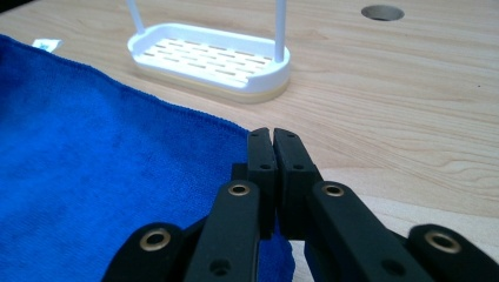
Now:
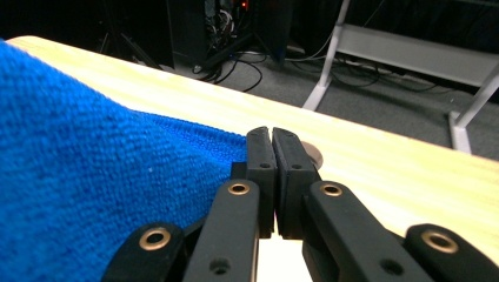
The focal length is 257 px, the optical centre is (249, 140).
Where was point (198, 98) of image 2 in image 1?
out of view
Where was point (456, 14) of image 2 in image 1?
out of view
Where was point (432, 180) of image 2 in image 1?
out of view
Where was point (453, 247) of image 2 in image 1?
on the gripper
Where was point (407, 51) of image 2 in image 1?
out of view
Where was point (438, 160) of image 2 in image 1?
out of view
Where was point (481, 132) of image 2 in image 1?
out of view
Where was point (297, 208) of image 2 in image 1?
on the gripper
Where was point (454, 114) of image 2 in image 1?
out of view
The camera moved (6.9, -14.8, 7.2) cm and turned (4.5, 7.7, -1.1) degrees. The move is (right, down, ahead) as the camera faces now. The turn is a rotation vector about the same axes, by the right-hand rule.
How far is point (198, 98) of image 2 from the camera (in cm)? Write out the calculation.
In image 1: out of view, so can't triangulate
Depth by eye ≈ 34.7 cm
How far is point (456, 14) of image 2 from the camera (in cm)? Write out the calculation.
In image 1: out of view, so can't triangulate
Depth by eye ≈ 136.5 cm
